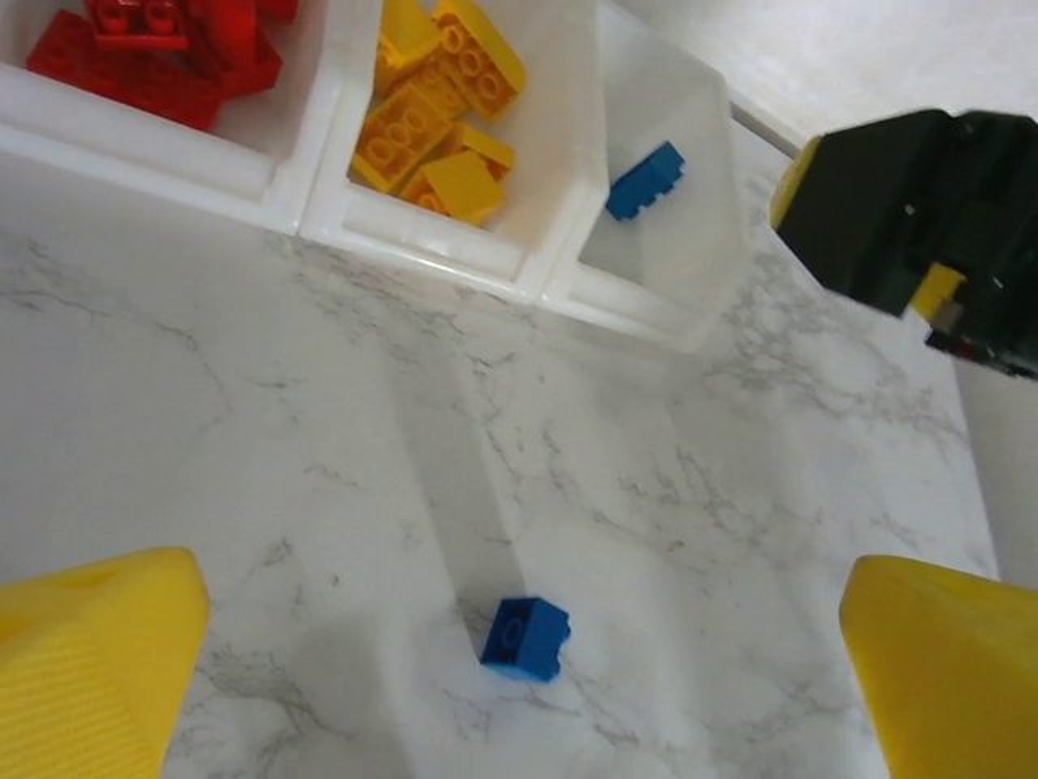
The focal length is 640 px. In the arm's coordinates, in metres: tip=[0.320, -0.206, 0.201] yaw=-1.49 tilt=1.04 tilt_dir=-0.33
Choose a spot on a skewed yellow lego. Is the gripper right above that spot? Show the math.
Skewed yellow lego: at (456, 185)
Where the gripper would land: (245, 617)
Gap right in the picture ≈ 0.059 m
Gap up in the picture ≈ 0.206 m
Picture right, in the arm's axes = (cos(yaw), sin(yaw)) = (cos(-1.49), sin(-1.49)) = (0.081, -0.997)
Picture up, in the arm's axes = (-sin(yaw), cos(yaw)) = (0.997, 0.081)
Move = gap right * picture right + gap up * picture up = 0.059 * (0.081, -0.997) + 0.206 * (0.997, 0.081) = (0.210, -0.042) m
New position = tip + move = (0.320, -0.206) + (0.210, -0.042) = (0.530, -0.248) m
Distance to move = sqrt(0.210^2 + (-0.042)^2) = 0.214 m
Lined up (within 0.02 m)? 0.214 >= 0.02, so no
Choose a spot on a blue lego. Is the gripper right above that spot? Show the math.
Blue lego: at (651, 179)
Where the gripper would land: (245, 617)
Gap right in the picture ≈ 0.189 m
Gap up in the picture ≈ 0.267 m
Picture right, in the arm's axes = (cos(yaw), sin(yaw)) = (cos(-1.49), sin(-1.49)) = (0.081, -0.997)
Picture up, in the arm's axes = (-sin(yaw), cos(yaw)) = (0.997, 0.081)
Move = gap right * picture right + gap up * picture up = 0.189 * (0.081, -0.997) + 0.267 * (0.997, 0.081) = (0.282, -0.167) m
New position = tip + move = (0.320, -0.206) + (0.282, -0.167) = (0.602, -0.373) m
Distance to move = sqrt(0.282^2 + (-0.167)^2) = 0.328 m
Lined up (within 0.02 m)? 0.328 >= 0.02, so no
